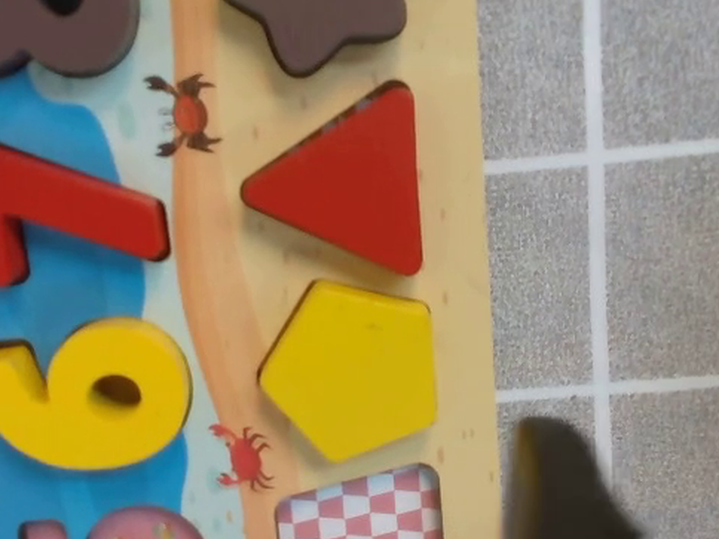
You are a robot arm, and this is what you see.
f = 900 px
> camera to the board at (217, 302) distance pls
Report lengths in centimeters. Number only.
17.8
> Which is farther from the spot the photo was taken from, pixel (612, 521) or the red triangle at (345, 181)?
red triangle at (345, 181)
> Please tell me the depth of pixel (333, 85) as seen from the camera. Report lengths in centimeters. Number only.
16.9
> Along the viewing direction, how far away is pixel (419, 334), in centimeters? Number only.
17.6
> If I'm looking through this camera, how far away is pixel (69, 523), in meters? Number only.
0.190
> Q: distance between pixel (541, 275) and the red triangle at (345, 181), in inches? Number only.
2.1
